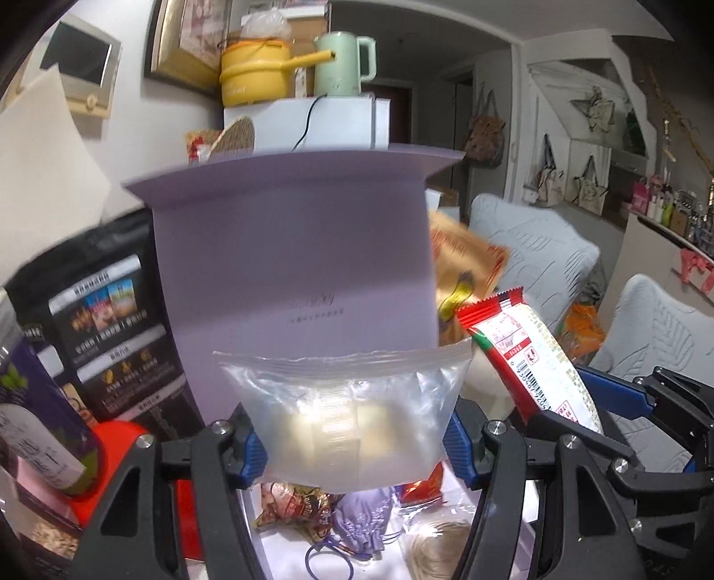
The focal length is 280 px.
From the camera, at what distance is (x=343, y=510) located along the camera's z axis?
7.47 inches

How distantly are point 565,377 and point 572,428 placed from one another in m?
0.04

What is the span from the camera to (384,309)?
0.22 meters

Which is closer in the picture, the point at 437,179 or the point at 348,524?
the point at 348,524

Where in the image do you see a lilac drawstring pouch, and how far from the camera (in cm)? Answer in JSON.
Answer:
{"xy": [363, 520], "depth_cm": 18.1}

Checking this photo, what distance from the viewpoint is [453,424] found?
0.08m

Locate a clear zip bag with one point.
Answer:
(343, 401)

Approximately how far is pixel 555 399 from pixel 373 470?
3.42 inches

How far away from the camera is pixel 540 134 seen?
131.5 cm

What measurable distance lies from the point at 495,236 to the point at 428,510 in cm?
67.4

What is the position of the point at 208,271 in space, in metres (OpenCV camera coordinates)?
(-0.104, -0.022, 0.172)

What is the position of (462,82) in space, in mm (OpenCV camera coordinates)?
(1116, -2307, 2020)

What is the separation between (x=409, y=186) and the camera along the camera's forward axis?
213 mm

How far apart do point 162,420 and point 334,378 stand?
0.20 metres

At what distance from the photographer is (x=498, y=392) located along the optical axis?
24.9 cm

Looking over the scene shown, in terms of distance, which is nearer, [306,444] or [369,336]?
[306,444]

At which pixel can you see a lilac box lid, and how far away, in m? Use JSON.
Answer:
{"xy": [289, 250], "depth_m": 0.190}

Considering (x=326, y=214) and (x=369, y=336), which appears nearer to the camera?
(x=326, y=214)

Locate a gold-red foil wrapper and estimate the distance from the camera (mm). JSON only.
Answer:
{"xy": [294, 503], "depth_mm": 175}

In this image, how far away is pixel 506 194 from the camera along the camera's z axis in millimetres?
1568

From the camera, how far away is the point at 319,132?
0.69 metres
